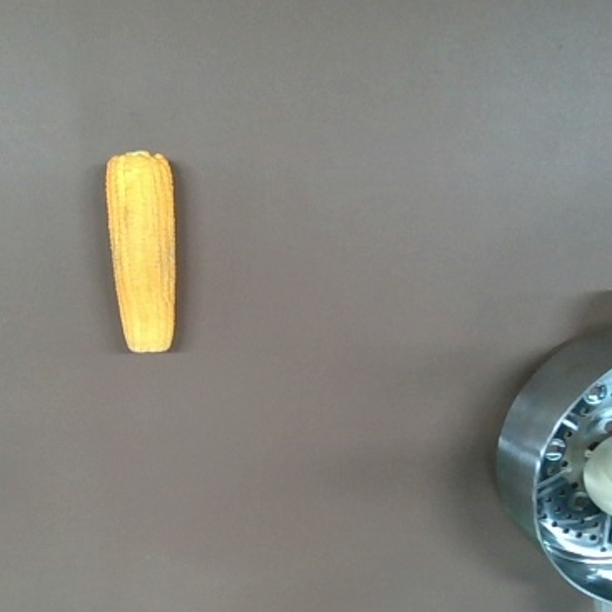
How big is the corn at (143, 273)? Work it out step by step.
Real size ≈ 15.1 cm
Edges: (137, 152), (147, 350)
Size in pixels = √((147 − 137)² + (350 − 152)²) = 198 px
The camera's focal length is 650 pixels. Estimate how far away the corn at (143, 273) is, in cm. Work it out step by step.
Distance from the camera = focal length × real size ÷ size in pixels = 650 × 15.1 ÷ 198 = 49.6 cm
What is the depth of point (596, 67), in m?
0.502
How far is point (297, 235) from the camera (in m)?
0.535
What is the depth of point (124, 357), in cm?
56.3
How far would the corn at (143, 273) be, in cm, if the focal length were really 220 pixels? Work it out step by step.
Distance from the camera = focal length × real size ÷ size in pixels = 220 × 15.1 ÷ 198 = 16.8 cm
